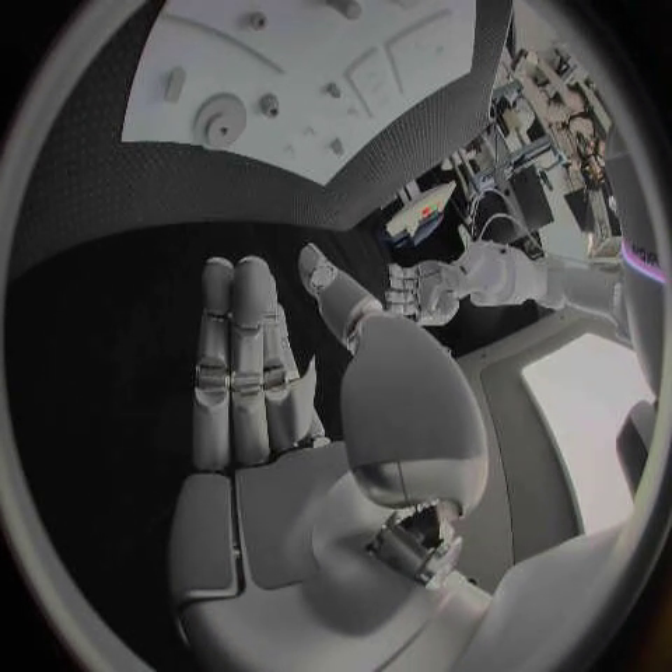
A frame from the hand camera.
Q: how much further is pixel <332, 192> than pixel <272, 144> from the cam
(A) 40 mm
(B) 223 mm
(C) 71 mm
(D) 126 mm
A: B
Q: Pixel <402, 157> is how far from the camera?
(A) 216 mm
(B) 114 mm
(C) 410 mm
A: C
Q: Measure pixel <245, 212> to pixel <332, 192>, straight line.
(A) 115 mm
(B) 232 mm
(C) 469 mm
A: B
Q: Please compare pixel <412, 233> and pixel <221, 151> and say which is nearer to the camera.
(A) pixel <221, 151>
(B) pixel <412, 233>
A: A
Q: Let me know the depth of pixel <433, 200>.
(A) 2313 mm
(B) 613 mm
(C) 1191 mm
A: C
